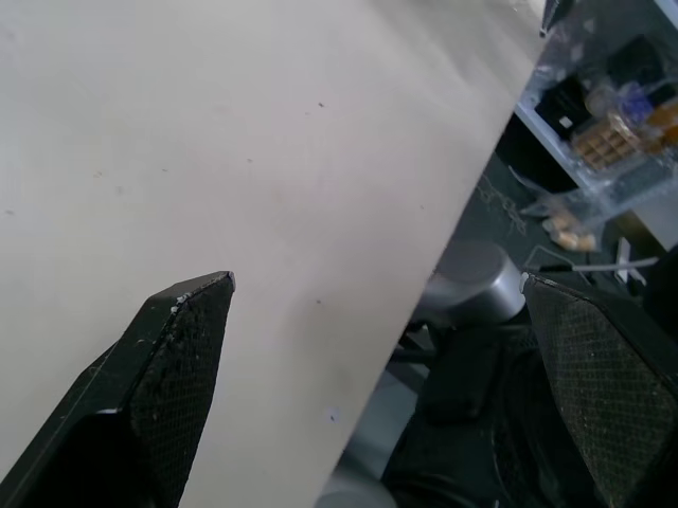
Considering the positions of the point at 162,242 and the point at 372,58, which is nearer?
the point at 162,242

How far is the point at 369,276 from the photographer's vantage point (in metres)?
0.14

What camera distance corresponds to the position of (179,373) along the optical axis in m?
0.07

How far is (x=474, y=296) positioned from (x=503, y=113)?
164 mm

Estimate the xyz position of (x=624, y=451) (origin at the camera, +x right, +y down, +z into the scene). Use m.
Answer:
(0.045, 0.031, 0.065)

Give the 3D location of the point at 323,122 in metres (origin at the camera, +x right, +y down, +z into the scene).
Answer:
(-0.006, -0.052, 0.164)

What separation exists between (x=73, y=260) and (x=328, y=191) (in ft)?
0.27

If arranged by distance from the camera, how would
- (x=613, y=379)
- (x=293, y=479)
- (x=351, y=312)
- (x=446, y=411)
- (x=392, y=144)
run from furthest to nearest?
(x=446, y=411) > (x=392, y=144) > (x=351, y=312) > (x=293, y=479) > (x=613, y=379)

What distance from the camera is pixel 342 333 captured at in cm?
13.1

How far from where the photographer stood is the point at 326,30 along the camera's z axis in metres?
0.19

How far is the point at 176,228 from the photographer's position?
4.53 inches

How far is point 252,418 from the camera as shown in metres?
0.10

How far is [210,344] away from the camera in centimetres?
8.3

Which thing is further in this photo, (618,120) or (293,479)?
(618,120)

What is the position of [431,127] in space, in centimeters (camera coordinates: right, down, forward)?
(4.5, -6.2, 20.2)

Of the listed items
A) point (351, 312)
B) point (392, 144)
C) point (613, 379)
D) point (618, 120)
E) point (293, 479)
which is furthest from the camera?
point (618, 120)

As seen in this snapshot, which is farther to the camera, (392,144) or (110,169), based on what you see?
(392,144)

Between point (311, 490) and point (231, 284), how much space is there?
0.185ft

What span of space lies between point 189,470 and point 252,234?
70 millimetres

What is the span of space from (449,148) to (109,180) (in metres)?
0.15

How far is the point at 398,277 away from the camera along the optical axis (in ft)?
0.50

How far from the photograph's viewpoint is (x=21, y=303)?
9.0cm

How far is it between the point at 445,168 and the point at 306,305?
10.6 cm
